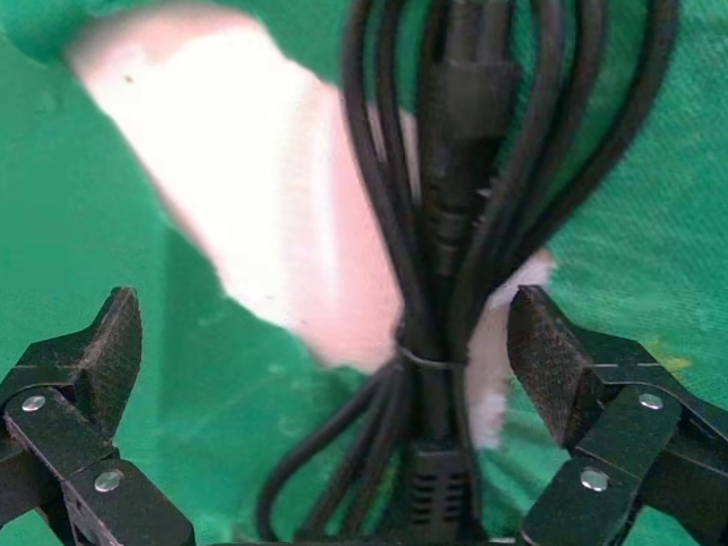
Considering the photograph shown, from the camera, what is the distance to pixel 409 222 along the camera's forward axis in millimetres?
150

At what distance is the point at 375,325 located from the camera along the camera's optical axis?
181mm

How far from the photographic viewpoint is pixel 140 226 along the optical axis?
18.9 cm

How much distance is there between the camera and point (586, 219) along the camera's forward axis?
0.160 meters

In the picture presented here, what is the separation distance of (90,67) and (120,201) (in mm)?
43

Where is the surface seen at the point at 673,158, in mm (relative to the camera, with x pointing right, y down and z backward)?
(75, -28, -150)

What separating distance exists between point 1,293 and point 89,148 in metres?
0.081

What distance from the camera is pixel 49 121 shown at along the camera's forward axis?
183 millimetres

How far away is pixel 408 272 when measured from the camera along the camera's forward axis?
0.150 m

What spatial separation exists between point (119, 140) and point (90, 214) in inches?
1.22

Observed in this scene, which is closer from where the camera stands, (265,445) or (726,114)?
(726,114)

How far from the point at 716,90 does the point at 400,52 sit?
0.240 feet

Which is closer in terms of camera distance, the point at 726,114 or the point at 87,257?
the point at 726,114

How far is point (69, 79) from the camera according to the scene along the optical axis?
175mm

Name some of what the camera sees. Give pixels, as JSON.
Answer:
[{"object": "coiled cord", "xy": [450, 216]}]

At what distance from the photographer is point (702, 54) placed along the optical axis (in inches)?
5.54

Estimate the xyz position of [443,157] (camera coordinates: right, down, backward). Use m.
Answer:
(0.018, -0.027, -0.140)
